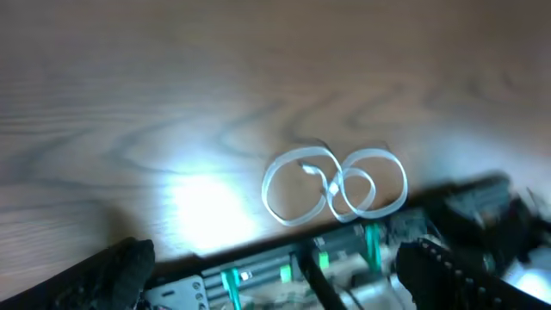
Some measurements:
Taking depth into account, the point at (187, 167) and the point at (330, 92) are 209 mm apart.
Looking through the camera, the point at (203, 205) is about 362 mm away.
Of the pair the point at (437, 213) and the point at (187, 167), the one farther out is the point at (437, 213).
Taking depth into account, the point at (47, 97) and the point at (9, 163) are 77 mm apart.
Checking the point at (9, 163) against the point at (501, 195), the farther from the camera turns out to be the point at (501, 195).
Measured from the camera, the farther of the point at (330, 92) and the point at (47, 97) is the point at (330, 92).
